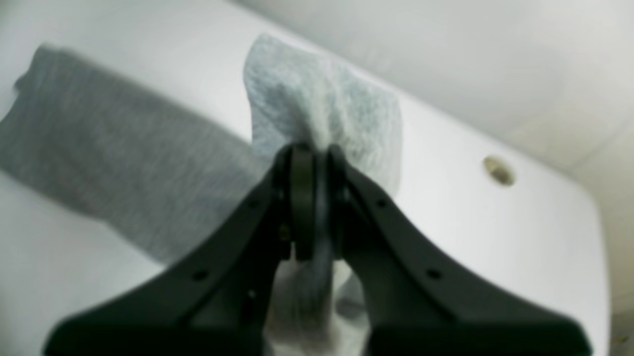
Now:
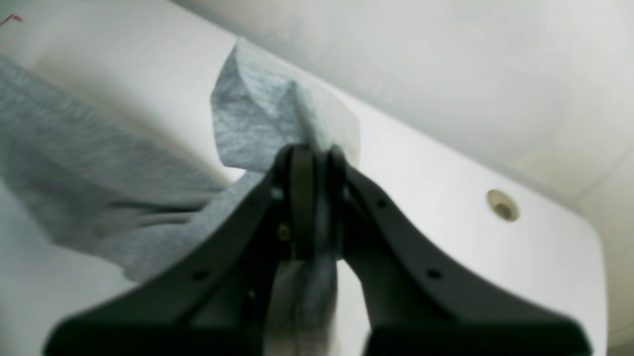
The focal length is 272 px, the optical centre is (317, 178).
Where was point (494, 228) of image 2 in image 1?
[490, 197]
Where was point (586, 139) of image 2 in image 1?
[590, 102]
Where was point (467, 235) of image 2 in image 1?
[463, 202]
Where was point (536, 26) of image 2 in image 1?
out of view
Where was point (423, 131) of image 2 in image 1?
[421, 96]
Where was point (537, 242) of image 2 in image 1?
[533, 209]
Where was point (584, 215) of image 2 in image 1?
[581, 183]
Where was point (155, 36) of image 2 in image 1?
out of view
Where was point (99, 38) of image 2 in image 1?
out of view
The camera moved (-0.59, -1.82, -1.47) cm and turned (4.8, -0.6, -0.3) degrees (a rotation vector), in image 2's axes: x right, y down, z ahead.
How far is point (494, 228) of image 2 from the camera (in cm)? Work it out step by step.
Same point in image 1: (490, 197)
Lens distortion: small
Corrected for the turn = (490, 197) rotated by (-4.8, 0.6, 0.3) degrees = (496, 221)
Parallax in y = 221 - 228 = -7 px, too small to triangulate
Depth by eye ~ 47.2 cm
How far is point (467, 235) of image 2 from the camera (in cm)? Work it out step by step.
Same point in image 1: (463, 202)
Lens distortion: small
Corrected for the turn = (463, 202) rotated by (-4.8, 0.6, 0.3) degrees = (468, 226)
Parallax in y = 226 - 235 = -9 px, too small to triangulate
Depth by eye ~ 44.9 cm
